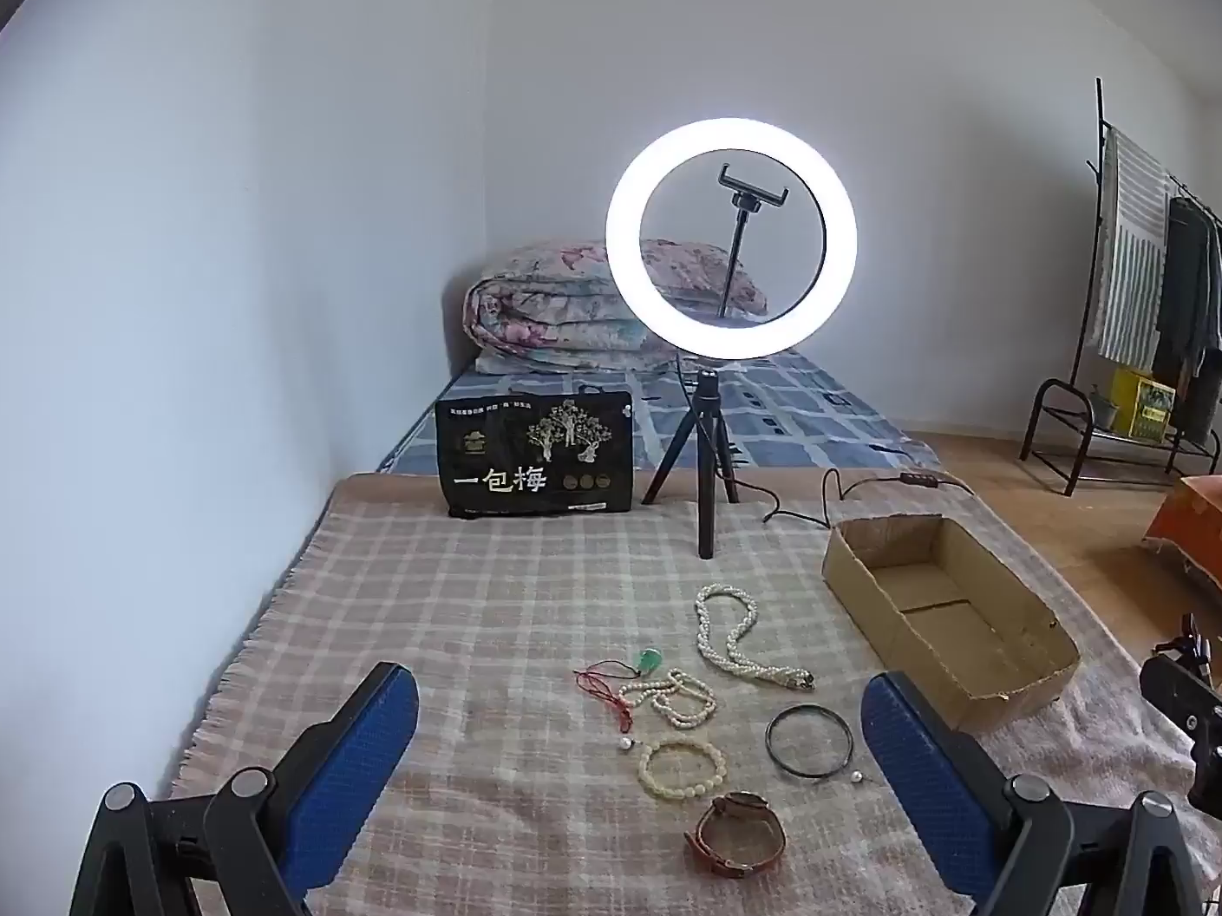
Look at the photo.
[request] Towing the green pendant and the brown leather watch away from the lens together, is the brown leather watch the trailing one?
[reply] yes
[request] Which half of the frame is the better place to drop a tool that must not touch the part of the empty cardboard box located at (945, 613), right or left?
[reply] left
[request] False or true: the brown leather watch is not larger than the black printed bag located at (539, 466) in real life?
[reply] true
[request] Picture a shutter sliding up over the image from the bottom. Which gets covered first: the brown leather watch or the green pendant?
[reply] the brown leather watch
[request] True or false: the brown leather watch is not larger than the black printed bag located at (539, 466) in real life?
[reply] true
